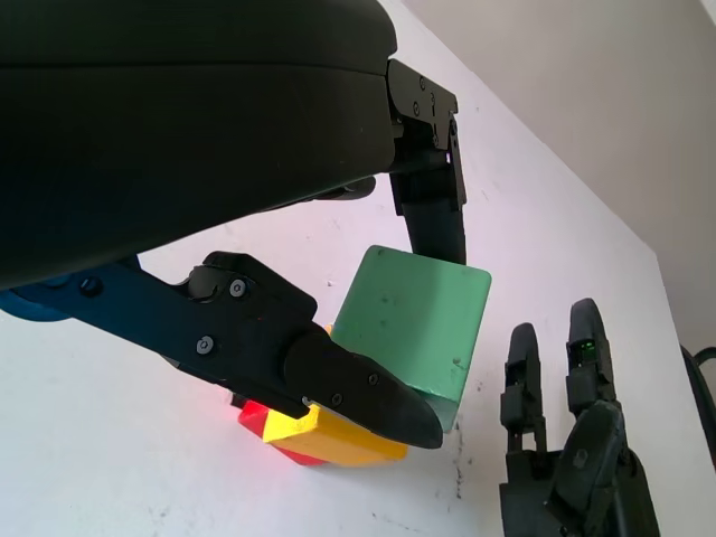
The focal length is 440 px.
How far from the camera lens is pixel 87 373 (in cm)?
20.2

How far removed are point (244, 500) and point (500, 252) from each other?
1.093 ft

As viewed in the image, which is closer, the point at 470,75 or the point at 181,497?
the point at 181,497

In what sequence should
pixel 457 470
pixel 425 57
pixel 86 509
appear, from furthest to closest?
pixel 425 57 → pixel 457 470 → pixel 86 509

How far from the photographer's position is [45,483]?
17.9cm

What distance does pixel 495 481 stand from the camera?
1.118ft

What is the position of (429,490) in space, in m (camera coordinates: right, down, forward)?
(0.048, 0.154, 0.296)

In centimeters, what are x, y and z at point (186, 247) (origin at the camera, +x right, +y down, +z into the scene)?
(-9.9, -0.9, 25.3)

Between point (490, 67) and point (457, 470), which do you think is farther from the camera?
point (490, 67)

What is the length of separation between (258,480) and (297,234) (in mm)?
153

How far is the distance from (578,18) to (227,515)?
565 mm

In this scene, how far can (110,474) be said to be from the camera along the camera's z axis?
192mm

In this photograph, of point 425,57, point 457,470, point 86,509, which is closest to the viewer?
point 86,509

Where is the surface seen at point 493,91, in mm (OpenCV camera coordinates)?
(178, -226, 572)

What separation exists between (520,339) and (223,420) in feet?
0.80

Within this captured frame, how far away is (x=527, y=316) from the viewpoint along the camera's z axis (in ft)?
1.45

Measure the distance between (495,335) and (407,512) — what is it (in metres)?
0.18

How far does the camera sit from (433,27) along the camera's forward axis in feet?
1.70

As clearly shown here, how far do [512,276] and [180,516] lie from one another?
0.36m

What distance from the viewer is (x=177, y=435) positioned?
21.3cm

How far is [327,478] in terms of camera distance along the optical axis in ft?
0.82

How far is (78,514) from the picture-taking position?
18.1cm

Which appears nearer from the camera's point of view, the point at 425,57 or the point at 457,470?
the point at 457,470
